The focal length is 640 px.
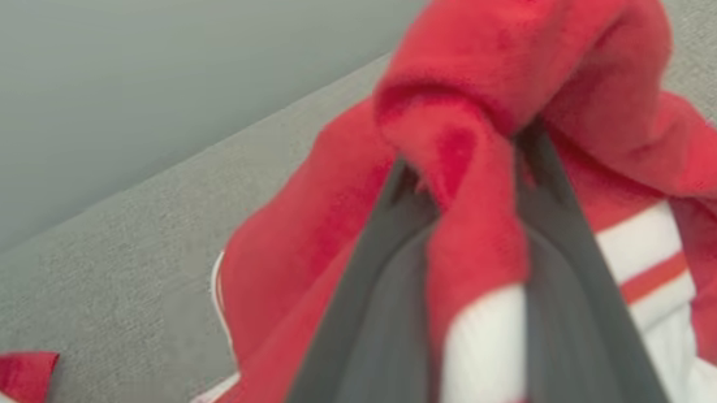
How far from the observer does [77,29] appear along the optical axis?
0.62 m

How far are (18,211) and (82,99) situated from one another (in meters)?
0.15

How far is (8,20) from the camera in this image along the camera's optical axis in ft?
1.93

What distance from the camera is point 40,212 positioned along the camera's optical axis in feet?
2.46

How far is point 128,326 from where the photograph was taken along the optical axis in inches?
14.28

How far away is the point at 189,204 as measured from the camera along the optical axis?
403 millimetres

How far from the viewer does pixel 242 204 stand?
1.277 ft

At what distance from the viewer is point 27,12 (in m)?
0.59

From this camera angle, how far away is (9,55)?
2.004ft

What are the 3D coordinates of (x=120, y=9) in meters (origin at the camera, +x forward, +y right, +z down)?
(0.624, -0.228, -0.185)

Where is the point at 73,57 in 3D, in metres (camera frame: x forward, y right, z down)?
(0.640, -0.273, -0.140)

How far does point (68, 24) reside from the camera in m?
0.61

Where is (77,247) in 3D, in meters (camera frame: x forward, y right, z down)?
(0.407, -0.162, 0.024)
